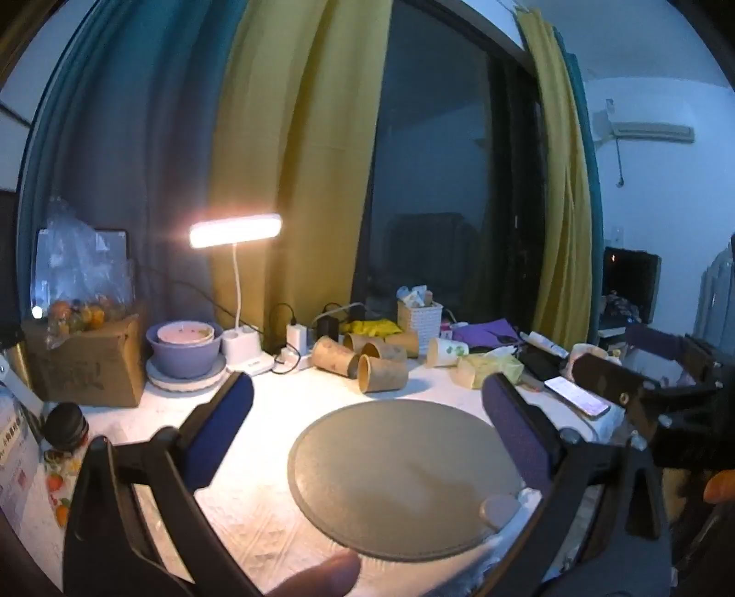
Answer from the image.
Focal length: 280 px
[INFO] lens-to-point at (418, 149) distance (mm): 870
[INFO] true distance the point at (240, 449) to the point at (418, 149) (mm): 976
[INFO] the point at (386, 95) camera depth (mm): 747
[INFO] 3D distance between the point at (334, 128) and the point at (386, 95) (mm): 375
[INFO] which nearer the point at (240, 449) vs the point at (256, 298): point at (240, 449)
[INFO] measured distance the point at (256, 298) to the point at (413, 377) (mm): 377
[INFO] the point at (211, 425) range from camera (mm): 75
